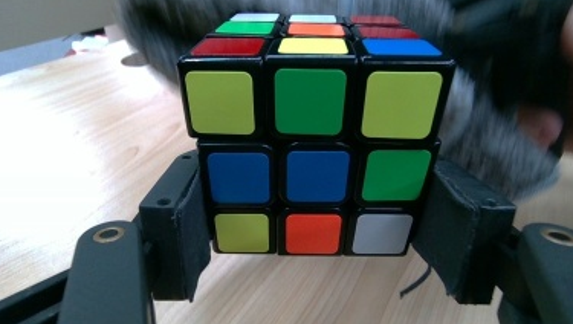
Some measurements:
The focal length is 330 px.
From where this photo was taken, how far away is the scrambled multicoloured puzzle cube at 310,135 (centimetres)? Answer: 7.5 cm
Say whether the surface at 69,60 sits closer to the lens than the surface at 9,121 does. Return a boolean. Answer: false
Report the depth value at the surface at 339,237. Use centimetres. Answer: 8.8 cm
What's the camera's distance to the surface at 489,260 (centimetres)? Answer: 6.3 cm
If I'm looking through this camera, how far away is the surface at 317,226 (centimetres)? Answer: 8.6 cm
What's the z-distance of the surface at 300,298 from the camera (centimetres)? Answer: 18.6 cm
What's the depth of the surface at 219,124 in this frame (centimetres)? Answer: 7.5 cm
